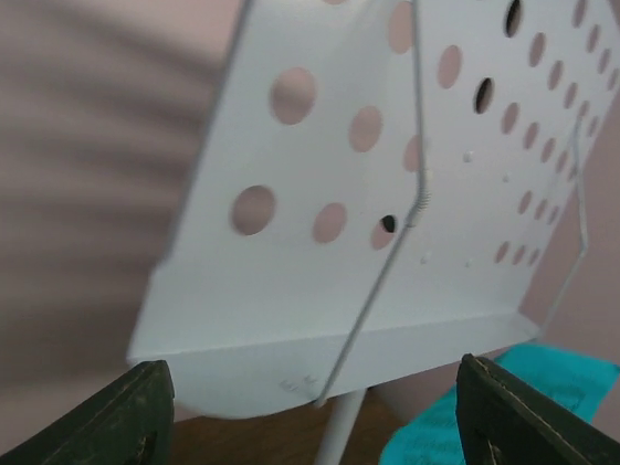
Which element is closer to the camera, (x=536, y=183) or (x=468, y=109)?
(x=468, y=109)

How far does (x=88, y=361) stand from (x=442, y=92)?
60.5 cm

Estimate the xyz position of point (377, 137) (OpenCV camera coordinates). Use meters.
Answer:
(0.030, -0.042, 0.189)

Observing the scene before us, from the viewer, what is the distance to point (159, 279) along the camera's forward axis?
14.5cm

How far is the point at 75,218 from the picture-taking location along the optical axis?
1.730ft

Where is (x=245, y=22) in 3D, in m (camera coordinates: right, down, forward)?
(-0.019, -0.064, 0.130)

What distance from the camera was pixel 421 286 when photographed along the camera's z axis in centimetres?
27.4

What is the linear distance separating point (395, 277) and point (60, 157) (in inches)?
16.86

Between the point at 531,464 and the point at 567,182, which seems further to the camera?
the point at 567,182

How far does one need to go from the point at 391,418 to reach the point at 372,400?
0.060m

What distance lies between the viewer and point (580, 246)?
29.41 inches

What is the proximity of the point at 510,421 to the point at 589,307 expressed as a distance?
2.643 ft

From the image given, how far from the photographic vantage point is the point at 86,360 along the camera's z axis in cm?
60.7

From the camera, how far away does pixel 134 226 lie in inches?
22.71

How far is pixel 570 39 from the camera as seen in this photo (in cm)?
28.8

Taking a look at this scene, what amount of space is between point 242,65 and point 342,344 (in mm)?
144

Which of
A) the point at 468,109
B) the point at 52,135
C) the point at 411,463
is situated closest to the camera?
the point at 468,109

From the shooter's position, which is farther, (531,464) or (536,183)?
(536,183)

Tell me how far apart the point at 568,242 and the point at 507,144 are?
0.593m

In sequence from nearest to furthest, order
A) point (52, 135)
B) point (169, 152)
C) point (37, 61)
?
point (37, 61) → point (52, 135) → point (169, 152)

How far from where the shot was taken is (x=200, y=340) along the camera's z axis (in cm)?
16.5

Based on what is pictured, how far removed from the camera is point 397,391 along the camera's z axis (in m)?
1.023

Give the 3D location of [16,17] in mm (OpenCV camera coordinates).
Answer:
(-290, -213, 421)
